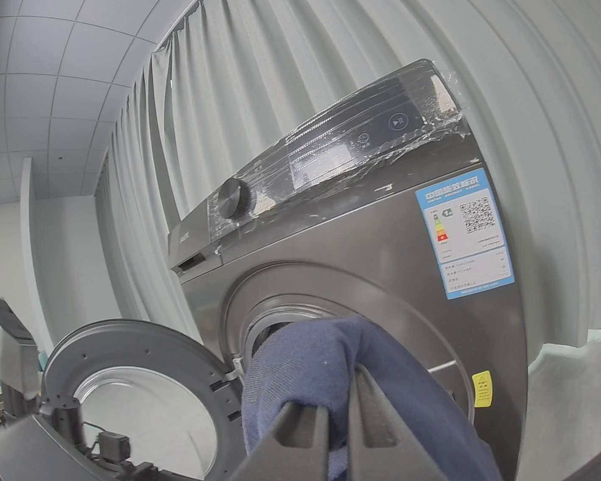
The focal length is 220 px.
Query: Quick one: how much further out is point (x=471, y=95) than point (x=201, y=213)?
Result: 0.13 m
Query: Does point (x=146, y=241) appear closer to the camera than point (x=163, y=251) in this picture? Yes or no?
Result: No
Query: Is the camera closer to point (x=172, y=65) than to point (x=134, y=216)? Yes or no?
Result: Yes
